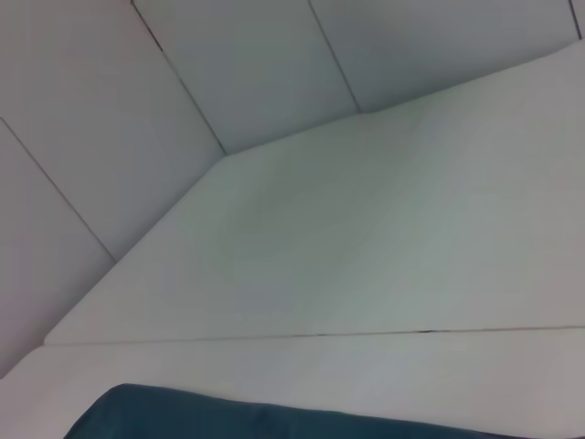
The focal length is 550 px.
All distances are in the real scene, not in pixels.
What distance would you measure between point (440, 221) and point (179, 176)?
74.4 centimetres

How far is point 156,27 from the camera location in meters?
1.174

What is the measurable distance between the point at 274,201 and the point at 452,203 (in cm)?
35.3

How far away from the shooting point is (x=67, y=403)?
70.6 centimetres

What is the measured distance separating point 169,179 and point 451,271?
0.805 metres

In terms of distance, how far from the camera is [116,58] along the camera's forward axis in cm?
113.3

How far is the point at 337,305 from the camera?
586 millimetres

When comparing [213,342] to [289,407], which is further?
[213,342]

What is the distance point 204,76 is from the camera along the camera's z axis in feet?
3.935

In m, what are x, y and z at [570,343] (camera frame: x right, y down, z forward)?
(0.197, 0.088, 0.403)

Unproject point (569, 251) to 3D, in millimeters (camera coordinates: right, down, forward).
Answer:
(234, 26, 481)

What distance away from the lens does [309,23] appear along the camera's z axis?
1009 millimetres

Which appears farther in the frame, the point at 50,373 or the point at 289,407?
the point at 50,373

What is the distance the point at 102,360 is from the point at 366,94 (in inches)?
25.69

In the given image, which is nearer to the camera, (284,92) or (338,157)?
(338,157)

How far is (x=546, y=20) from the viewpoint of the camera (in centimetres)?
84.4

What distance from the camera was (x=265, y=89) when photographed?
1.147m

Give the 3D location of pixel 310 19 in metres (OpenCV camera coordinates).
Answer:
(0.023, -0.365, 1.005)

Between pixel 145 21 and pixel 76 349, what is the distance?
0.704m

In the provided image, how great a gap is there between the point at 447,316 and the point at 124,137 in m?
0.848

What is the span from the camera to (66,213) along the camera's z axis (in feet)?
3.379

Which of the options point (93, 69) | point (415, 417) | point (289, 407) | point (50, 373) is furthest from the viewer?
point (93, 69)

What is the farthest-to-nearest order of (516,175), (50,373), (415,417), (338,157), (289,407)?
(338,157), (50,373), (516,175), (289,407), (415,417)
